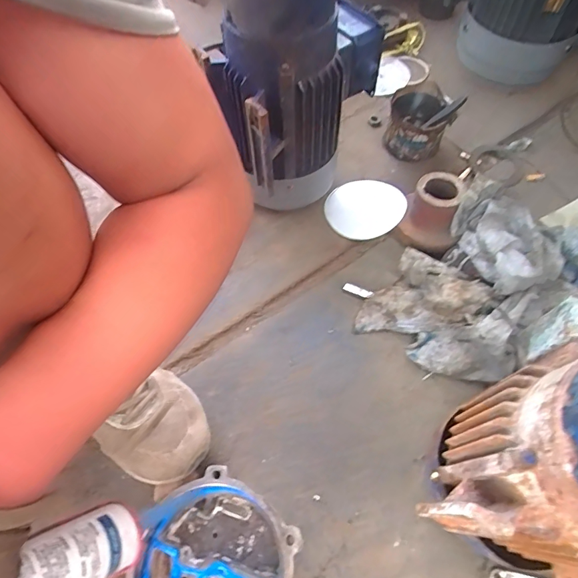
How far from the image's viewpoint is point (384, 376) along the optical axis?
1.932 feet

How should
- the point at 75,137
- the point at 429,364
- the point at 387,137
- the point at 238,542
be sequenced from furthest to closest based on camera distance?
the point at 387,137 > the point at 429,364 > the point at 238,542 > the point at 75,137

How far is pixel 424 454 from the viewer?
0.54 metres

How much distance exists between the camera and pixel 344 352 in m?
0.60

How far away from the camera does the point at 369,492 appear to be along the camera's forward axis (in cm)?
51.7

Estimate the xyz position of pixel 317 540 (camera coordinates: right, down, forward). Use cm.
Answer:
(3.3, 29.4, 49.6)

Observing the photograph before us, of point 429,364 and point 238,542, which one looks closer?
point 238,542

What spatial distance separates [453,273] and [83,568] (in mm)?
520

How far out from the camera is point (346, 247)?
0.68 m

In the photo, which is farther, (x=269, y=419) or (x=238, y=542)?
(x=269, y=419)

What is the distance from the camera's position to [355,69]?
22.59 inches

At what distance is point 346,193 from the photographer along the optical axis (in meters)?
0.71

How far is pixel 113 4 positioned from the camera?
19.0cm

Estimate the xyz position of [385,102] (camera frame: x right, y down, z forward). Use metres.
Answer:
(0.180, -0.348, 0.790)

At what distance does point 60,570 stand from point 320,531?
1.018 feet

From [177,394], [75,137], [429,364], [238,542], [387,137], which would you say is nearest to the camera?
[75,137]

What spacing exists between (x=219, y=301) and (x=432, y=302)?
30.5cm

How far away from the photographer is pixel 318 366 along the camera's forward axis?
23.39 inches

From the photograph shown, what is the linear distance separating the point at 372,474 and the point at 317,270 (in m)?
0.30

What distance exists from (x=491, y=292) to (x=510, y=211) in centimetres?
10.8

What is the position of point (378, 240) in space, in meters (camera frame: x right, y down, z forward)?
(0.142, -0.077, 0.676)

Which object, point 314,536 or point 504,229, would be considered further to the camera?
point 504,229

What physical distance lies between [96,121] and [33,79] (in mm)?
37
